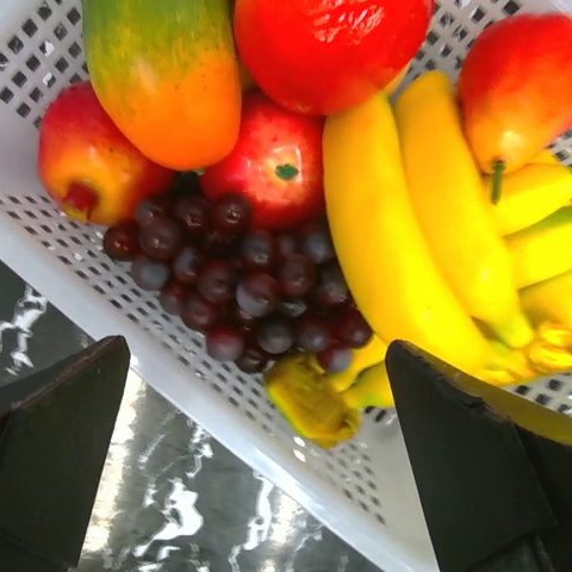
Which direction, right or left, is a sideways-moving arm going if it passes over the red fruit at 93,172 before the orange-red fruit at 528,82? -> right
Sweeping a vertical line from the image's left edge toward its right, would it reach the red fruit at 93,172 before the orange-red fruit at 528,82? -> yes
